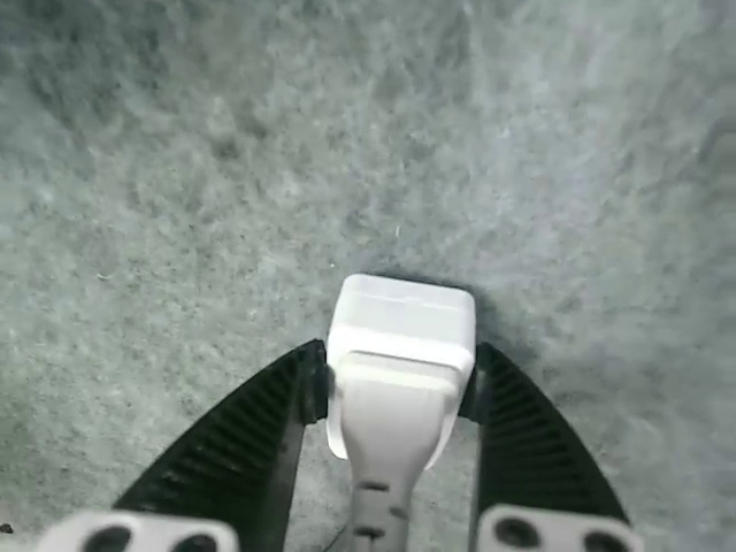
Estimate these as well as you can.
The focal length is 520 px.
- Do you think the spot at (77, 208) or the spot at (445, 500) is closer to the camera?
- The spot at (77, 208).
- At what distance from the camera does the spot at (92, 154) appear, in centimetres? A rough figure will do.
- 12 cm.
- Figure out whether the spot at (25, 427) or the spot at (388, 223) is nearer the camera.
- The spot at (388, 223).
- So how far away from us is the spot at (515, 296) in this picture, in centimetres? A rough figure will do.
- 12 cm.
- Depth to the spot at (391, 376), please. (in centimetres) A rough figure will do.
- 11 cm.
- What is the direct line distance between the spot at (515, 296) and the spot at (25, 427), in centimetres? A rough figure will do.
- 19 cm.
- For the log: distance between the spot at (77, 208) and the spot at (388, 223), in centimetres? A rough figure will do.
- 8 cm.
